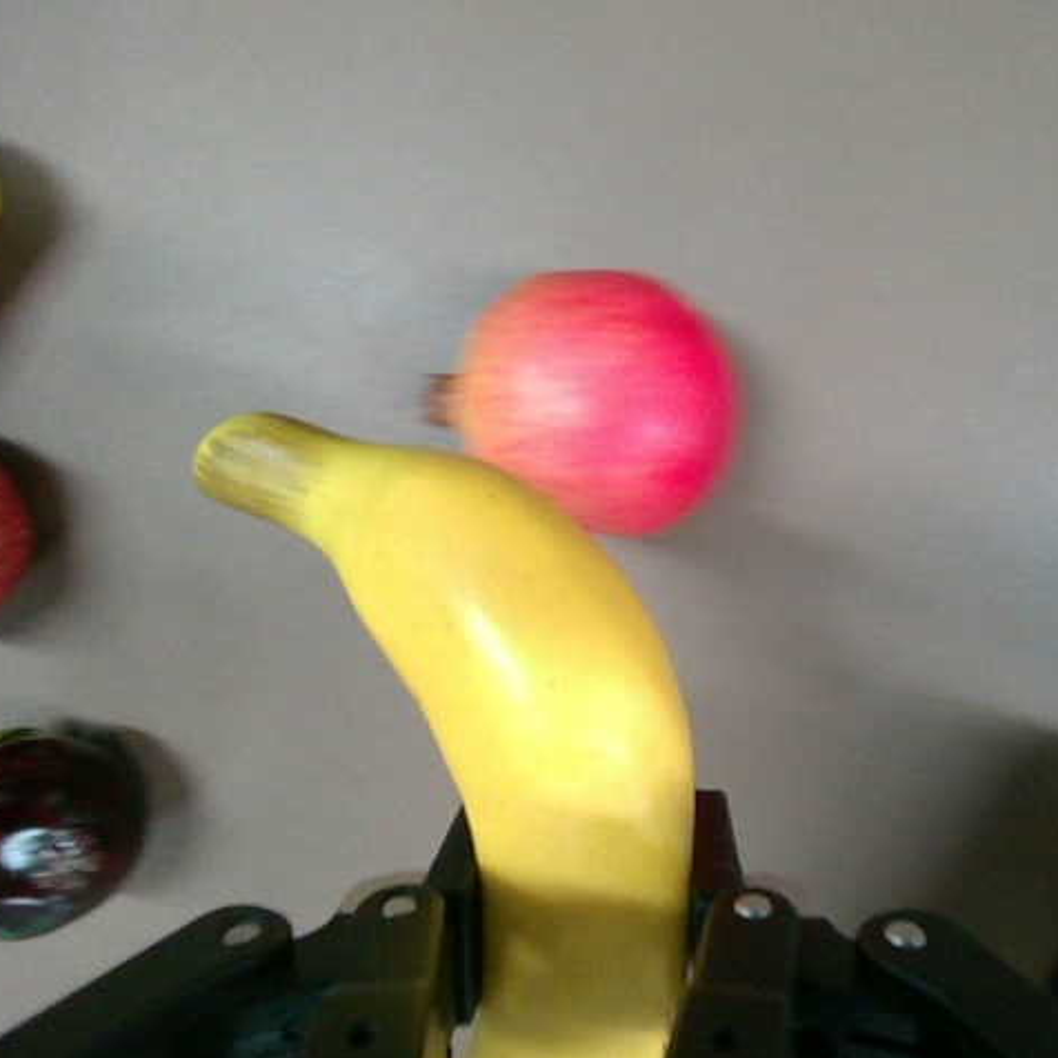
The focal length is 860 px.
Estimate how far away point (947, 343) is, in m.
0.272
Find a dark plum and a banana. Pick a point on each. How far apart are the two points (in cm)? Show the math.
Dark plum: pixel (32, 823), depth ~ 25.7 cm
Banana: pixel (536, 690), depth ~ 12.0 cm
Gap in the image plane ~ 18.1 cm
Depth gap = 25.7 - 12.0 = 13.7 cm
Distance = sqrt(gap in the image plane**2 + depth gap**2) = sqrt(18.1**2 + 13.7**2) = 22.7 cm
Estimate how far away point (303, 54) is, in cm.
27.0
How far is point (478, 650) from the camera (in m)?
0.122
